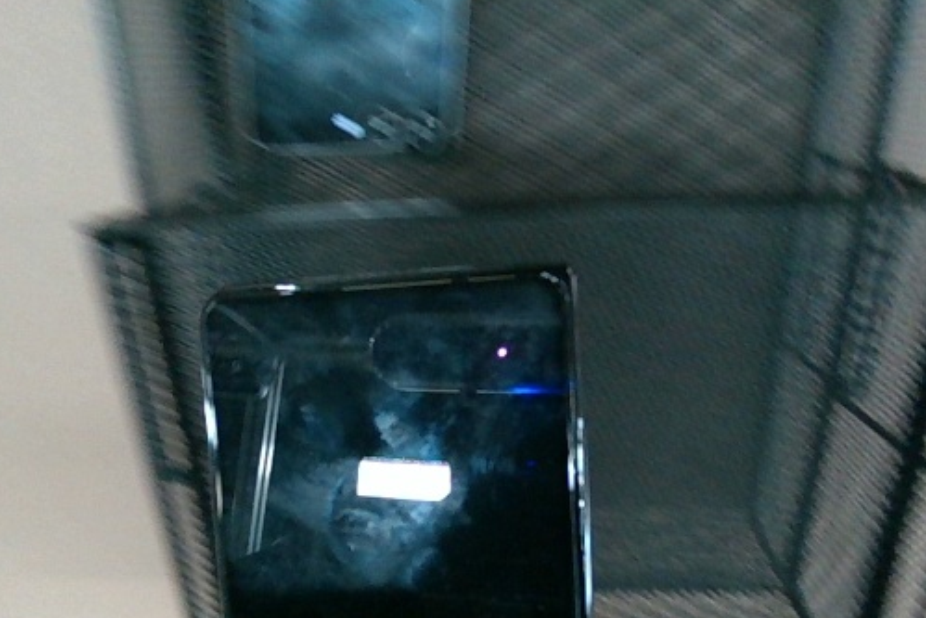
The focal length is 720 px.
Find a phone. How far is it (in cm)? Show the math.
Position in the image: (394, 420)
Opposite edges: (222, 574), (589, 552)
Span in the image = sqrt((589 - 222)^2 + (574 - 552)^2) = 368 px
Real span ≈ 7.1 cm
Distance = focal length * real span / span in the image = 720 * 7.1 / 368 = 13.9 cm
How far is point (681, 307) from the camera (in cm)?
34.6
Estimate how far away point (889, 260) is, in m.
0.243
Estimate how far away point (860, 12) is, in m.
0.271
